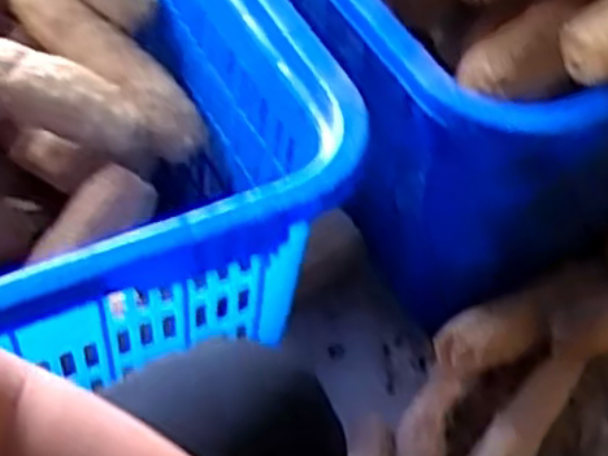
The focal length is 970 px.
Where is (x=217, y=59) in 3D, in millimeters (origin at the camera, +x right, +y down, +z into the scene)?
(-81, -158, 898)

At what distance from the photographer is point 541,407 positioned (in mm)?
951

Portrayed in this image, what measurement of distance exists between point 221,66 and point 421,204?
0.747 ft

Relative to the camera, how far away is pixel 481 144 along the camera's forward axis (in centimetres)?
77.1

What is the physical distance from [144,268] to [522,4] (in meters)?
0.440

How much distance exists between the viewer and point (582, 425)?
3.361 ft

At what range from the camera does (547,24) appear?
811mm

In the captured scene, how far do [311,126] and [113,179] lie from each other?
240 millimetres

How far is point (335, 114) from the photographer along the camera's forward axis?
2.337 ft

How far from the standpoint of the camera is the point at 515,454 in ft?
3.041

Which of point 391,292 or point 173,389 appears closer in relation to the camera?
point 173,389

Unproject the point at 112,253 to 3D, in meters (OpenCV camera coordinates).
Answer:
(-0.125, 0.017, 0.631)

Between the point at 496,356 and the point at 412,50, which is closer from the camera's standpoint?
the point at 412,50

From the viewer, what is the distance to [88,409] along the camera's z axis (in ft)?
1.380

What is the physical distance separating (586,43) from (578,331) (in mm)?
349

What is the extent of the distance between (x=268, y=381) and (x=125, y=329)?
0.235m

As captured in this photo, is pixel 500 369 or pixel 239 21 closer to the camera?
pixel 239 21

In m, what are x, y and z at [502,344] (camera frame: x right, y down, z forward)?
(0.196, 0.116, 0.966)

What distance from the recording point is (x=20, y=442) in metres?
0.406

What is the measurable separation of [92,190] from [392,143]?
292mm

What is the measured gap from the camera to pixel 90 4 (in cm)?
100.6

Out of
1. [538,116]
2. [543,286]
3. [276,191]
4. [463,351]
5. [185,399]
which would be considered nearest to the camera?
[185,399]

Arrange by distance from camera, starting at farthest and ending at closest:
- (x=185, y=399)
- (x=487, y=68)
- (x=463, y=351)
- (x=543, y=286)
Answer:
1. (x=543, y=286)
2. (x=463, y=351)
3. (x=487, y=68)
4. (x=185, y=399)
